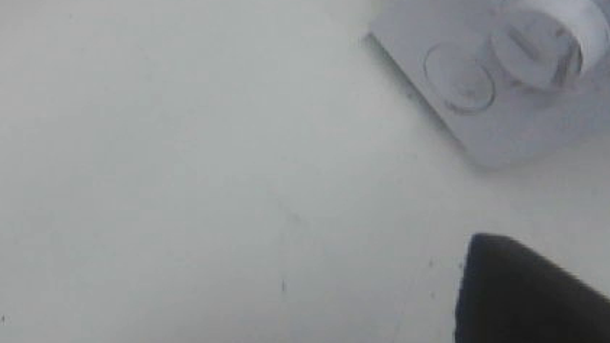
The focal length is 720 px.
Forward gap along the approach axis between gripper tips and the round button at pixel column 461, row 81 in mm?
208 mm ahead.
